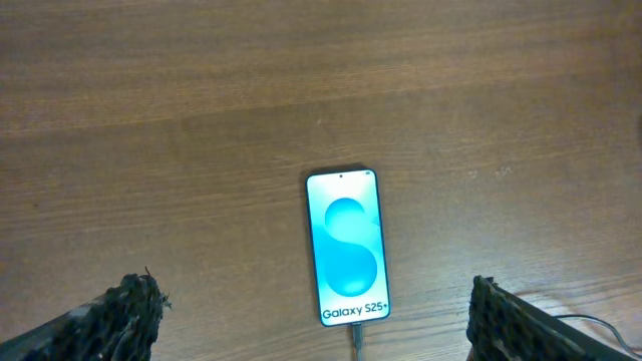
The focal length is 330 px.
the phone how wide
Answer in centimetres.
7.4 cm.
Give me a length estimate for the phone. Answer in centimetres.
15.7 cm.
